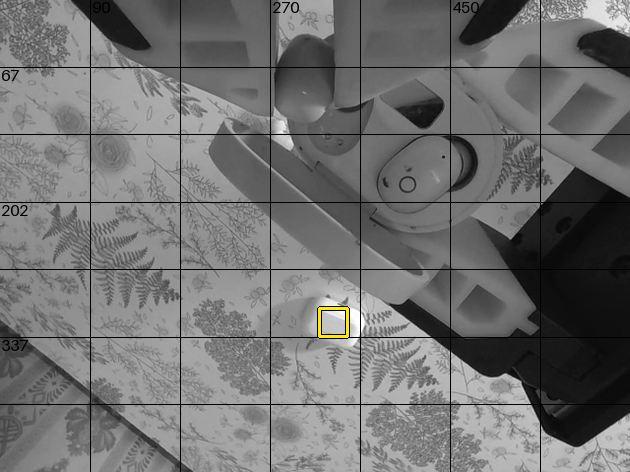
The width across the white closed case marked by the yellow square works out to 41 millimeters.
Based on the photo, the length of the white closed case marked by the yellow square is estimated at 60 millimeters.
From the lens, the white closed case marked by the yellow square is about 374 millimeters away.
